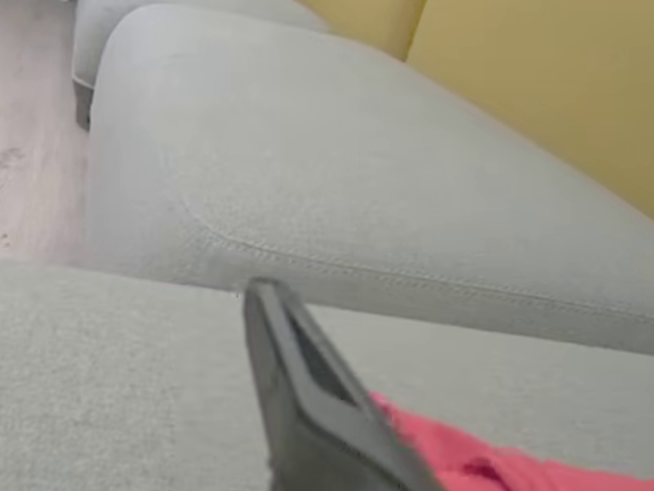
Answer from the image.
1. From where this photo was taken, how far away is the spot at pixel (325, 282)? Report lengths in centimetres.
60.8 centimetres.
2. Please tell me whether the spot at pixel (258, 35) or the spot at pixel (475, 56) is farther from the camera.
The spot at pixel (475, 56).
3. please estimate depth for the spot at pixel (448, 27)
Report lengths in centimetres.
156.4 centimetres.
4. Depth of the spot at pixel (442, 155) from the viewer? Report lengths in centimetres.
83.3 centimetres.
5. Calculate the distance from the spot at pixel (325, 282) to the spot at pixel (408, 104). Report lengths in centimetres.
50.5 centimetres.
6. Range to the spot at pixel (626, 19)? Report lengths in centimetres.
113.7 centimetres.
